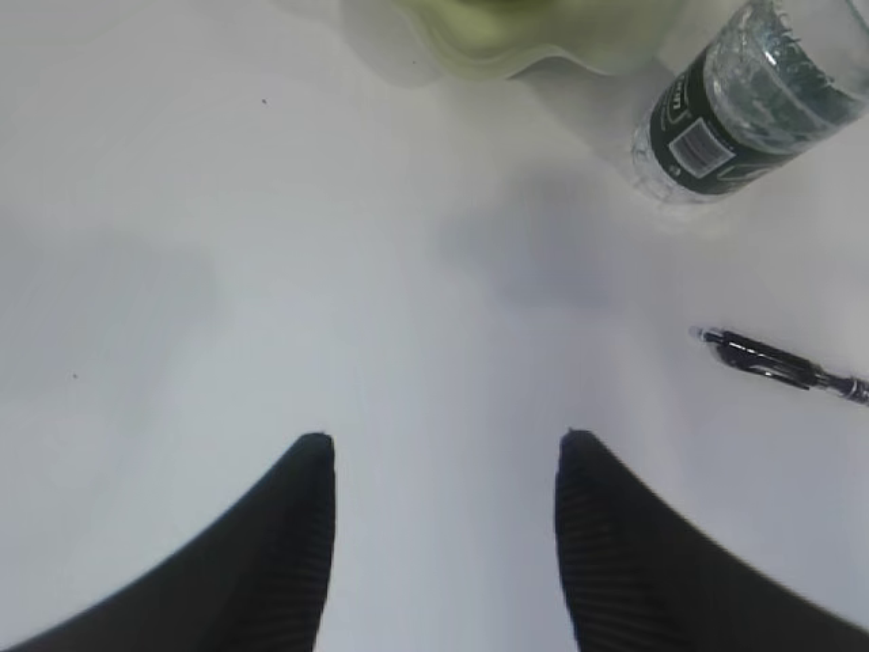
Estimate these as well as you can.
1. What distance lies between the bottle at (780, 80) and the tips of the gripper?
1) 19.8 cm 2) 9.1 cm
1) 19.8 cm
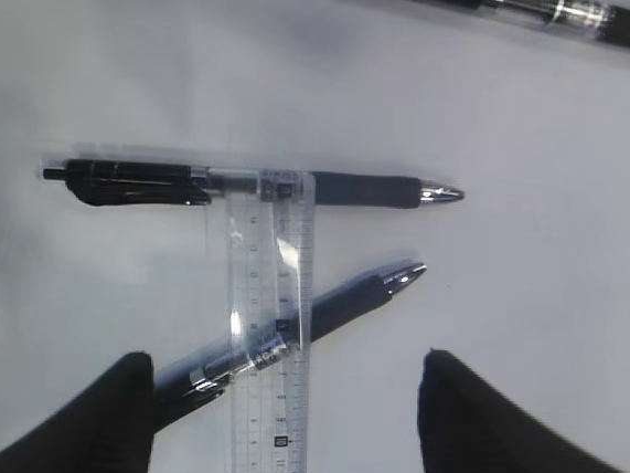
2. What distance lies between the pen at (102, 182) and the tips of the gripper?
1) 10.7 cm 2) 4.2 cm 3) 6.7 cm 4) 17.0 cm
1) 10.7 cm
